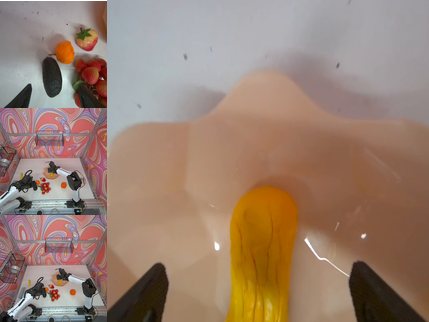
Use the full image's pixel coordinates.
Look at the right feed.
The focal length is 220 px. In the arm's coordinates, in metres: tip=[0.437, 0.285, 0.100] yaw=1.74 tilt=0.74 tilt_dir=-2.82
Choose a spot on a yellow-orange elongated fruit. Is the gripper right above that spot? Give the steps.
Yellow-orange elongated fruit: pixel (263, 260)
Going straight down, the gripper lands at: (262, 256)
Offset right in the image ≈ 0.001 m
Offset up in the image ≈ -0.001 m
Image right, in the arm's axes = (cos(yaw), sin(yaw)) = (cos(1.74), sin(1.74)) = (-0.168, 0.986)
Image up, in the arm's axes = (-sin(yaw), cos(yaw)) = (-0.986, -0.168)
Move = offset right · image right + offset up · image up = 0.001 · (-0.168, 0.986) + (-0.001) · (-0.986, -0.168) = (0.001, 0.001) m
New position = tip + move = (0.437, 0.285) + (0.001, 0.001) = (0.438, 0.286) m
Length of the move = √(0.001² + 0.001²) = 0.001 m
Lined up (within 0.02 m)? 0.001 < 0.02, so yes
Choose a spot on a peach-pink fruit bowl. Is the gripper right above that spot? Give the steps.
Peach-pink fruit bowl: pixel (379, 171)
Going straight down, the gripper lands at: (262, 256)
Offset right in the image ≈ 0.073 m
Offset up in the image ≈ 0.046 m
Image right, in the arm's axes = (cos(yaw), sin(yaw)) = (cos(1.74), sin(1.74)) = (-0.168, 0.986)
Image up, in the arm's axes = (-sin(yaw), cos(yaw)) = (-0.986, -0.168)
Move = offset right · image right + offset up · image up = 0.073 · (-0.168, 0.986) + 0.046 · (-0.986, -0.168) = (-0.058, 0.064) m
New position = tip + move = (0.437, 0.285) + (-0.058, 0.064) = (0.379, 0.349) m
Length of the move = √((-0.058)² + 0.064²) = 0.086 m
Lined up (within 0.02 m)? 0.086 ≥ 0.02, so no
